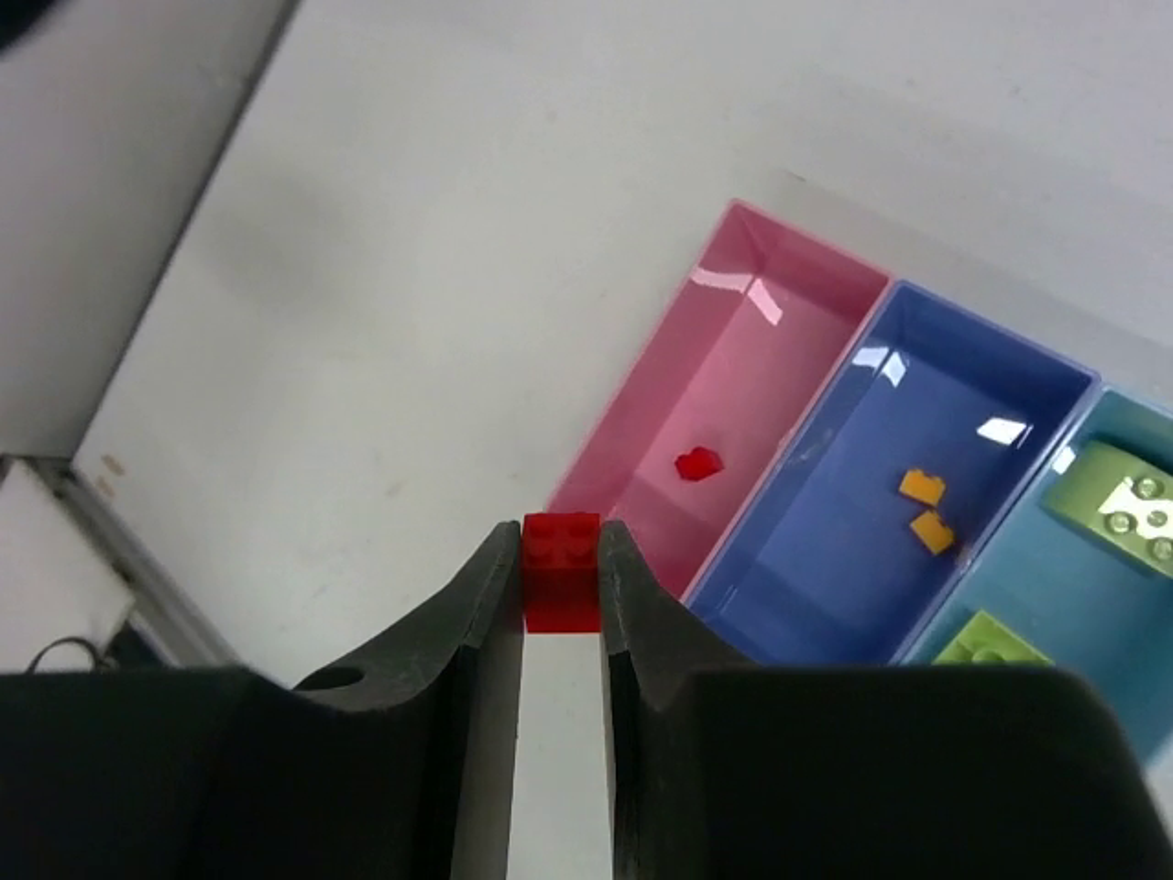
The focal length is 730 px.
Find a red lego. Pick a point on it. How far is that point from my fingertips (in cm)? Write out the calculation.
Where the fingertips would meet: pixel (564, 538), depth ≈ 14.9 cm
Red lego: pixel (559, 541), depth ≈ 14.4 cm
Forward = object depth - fingertip depth = 14.4 - 14.9 = -0.5 cm
Right of the fingertips ≈ -0.1 cm
Down from the fingertips ≈ 0.0 cm
Total distance = sqrt(forward^2 + right^2 + down^2) = sqrt((-0.5)^2 + (-0.1)^2 + 0.0^2) = 0.5 cm
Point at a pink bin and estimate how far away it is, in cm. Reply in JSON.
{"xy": [759, 325], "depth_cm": 35.3}
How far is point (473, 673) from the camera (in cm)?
7.6
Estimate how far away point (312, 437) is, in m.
0.47
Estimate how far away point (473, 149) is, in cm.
44.0
